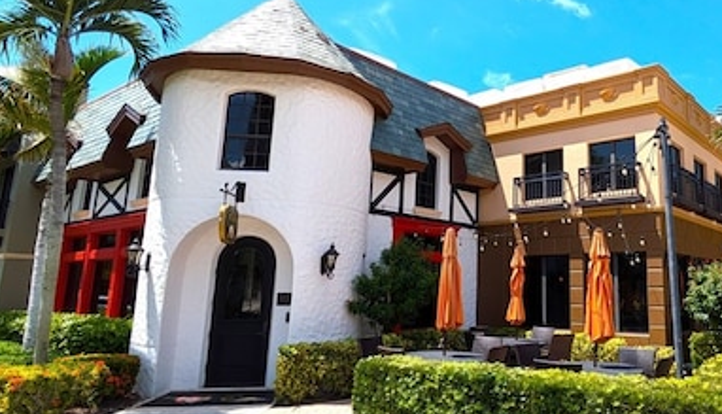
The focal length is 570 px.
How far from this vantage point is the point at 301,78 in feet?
40.6

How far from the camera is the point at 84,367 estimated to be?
34.0ft

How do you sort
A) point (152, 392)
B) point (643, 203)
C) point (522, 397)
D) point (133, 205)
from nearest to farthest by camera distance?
point (522, 397)
point (152, 392)
point (643, 203)
point (133, 205)

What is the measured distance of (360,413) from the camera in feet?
24.7

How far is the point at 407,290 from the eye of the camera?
43.2 ft

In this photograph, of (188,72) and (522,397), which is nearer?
(522,397)

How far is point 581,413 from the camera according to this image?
5509 mm

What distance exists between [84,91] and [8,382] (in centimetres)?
669

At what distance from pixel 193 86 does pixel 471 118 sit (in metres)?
9.43

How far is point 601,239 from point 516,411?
551cm

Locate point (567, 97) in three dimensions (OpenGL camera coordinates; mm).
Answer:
(6321, 3336, -16381)

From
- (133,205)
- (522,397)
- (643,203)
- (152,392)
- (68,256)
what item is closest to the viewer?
(522,397)

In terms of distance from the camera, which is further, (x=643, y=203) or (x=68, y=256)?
(x=68, y=256)

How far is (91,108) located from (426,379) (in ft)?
62.8

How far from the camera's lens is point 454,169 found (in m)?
16.9

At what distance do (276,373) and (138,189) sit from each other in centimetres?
820

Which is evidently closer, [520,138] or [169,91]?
[169,91]

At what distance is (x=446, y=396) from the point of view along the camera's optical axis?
21.7 feet

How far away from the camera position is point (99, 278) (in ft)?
60.9

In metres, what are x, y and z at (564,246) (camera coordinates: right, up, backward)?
(5.83, -1.13, -15.75)

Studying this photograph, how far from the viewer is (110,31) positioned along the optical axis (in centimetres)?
1147

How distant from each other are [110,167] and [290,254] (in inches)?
298

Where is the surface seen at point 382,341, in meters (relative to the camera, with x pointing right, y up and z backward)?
(0.56, -2.99, -13.23)
